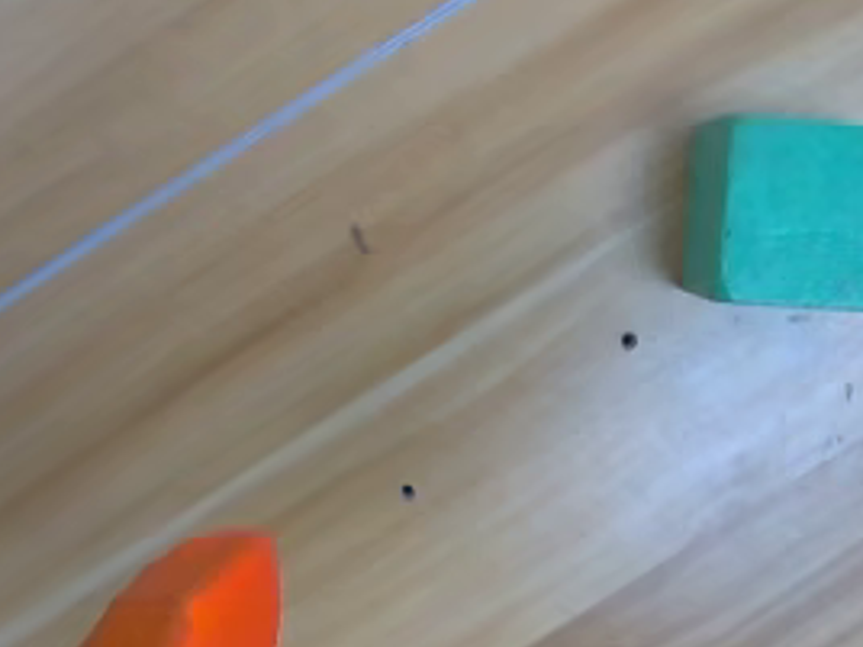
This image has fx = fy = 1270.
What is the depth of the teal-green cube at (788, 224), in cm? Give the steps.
True span: about 4.1 cm
Opposite edges: (781, 308), (799, 116)
Span in pixels = sqrt((799 - 781)^2 + (308 - 116)^2) = 193 px
Depth = focal length * true span / span in pixels = 1270 * 4.1 / 193 = 27.0 cm
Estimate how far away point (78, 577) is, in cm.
31.8
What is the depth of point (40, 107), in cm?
29.2
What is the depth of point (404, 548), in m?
0.325
